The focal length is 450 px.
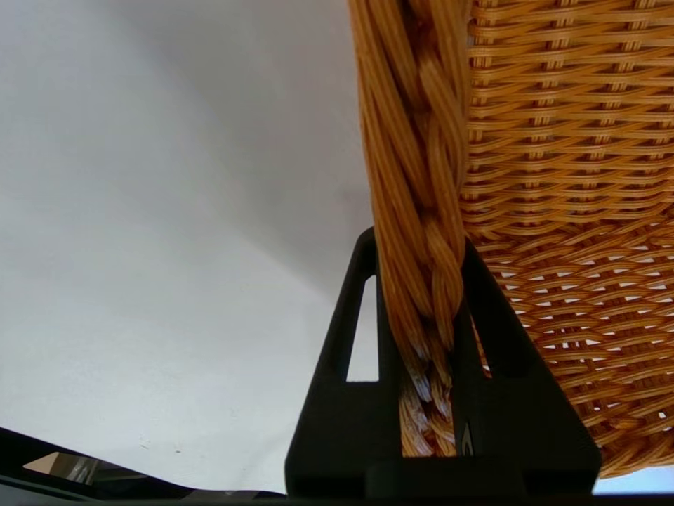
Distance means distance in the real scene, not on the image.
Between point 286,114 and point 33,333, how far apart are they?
0.434 ft

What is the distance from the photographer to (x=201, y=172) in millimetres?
154

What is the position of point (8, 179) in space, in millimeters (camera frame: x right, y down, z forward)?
(-100, -23, 149)

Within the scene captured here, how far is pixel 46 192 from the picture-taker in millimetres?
153

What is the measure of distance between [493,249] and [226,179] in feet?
0.310

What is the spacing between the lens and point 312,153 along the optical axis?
15.4 cm

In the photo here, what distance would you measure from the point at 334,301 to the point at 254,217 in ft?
0.169

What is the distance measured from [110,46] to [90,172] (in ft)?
0.132

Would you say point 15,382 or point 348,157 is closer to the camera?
point 348,157

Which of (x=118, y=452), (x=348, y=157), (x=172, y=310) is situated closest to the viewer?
(x=348, y=157)

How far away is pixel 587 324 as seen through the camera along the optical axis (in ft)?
0.470

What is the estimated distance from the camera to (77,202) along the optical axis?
15.6cm

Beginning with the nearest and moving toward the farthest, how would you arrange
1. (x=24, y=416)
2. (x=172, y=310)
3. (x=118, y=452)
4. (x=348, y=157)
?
(x=348, y=157)
(x=172, y=310)
(x=24, y=416)
(x=118, y=452)

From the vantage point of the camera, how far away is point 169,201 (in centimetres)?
15.9

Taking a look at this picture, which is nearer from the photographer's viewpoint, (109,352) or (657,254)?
(657,254)

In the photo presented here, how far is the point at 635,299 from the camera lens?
5.62 inches

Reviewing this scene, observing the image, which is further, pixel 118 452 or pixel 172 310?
pixel 118 452

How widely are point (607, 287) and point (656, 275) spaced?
1.7 centimetres

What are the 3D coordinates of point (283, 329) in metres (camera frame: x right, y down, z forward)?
(-0.023, 0.033, 0.200)

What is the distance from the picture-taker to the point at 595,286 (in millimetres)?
146

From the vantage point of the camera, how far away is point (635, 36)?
0.114 meters

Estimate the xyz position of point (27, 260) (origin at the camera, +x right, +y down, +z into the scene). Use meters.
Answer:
(-0.106, 0.003, 0.167)

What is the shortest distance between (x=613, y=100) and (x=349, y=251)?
0.103 m
